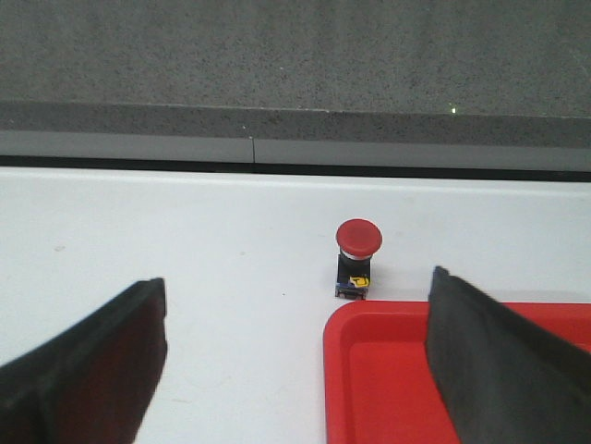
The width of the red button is 0.038 m.
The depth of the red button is 0.379 m.
